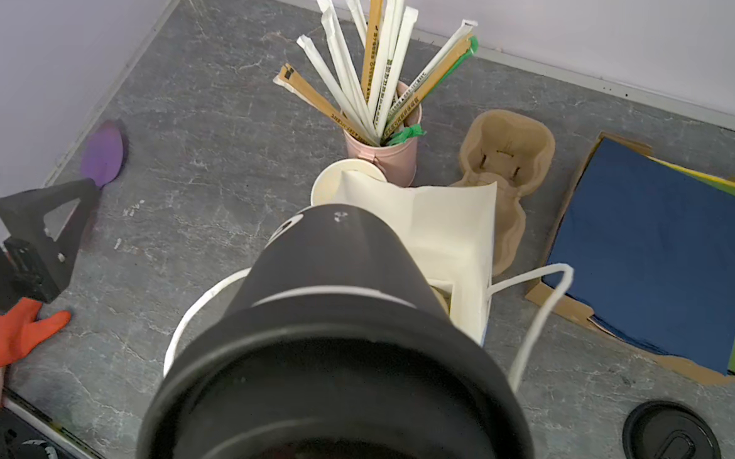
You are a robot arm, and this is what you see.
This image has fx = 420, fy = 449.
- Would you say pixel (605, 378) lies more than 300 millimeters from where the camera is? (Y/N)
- Y
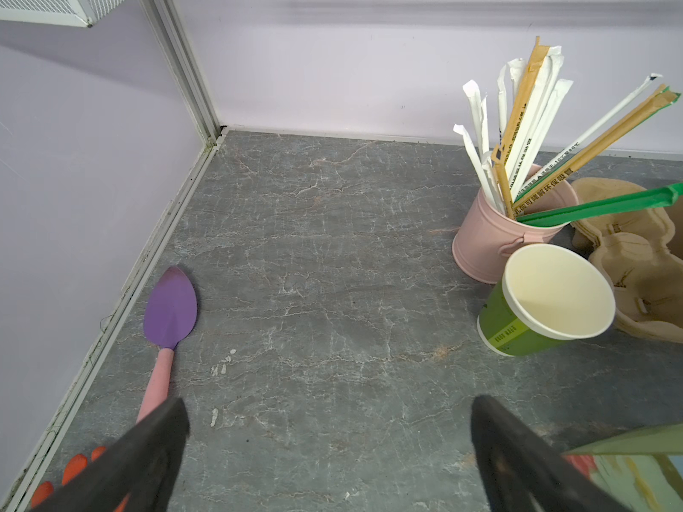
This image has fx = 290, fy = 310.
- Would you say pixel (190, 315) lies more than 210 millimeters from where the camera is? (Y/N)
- Y
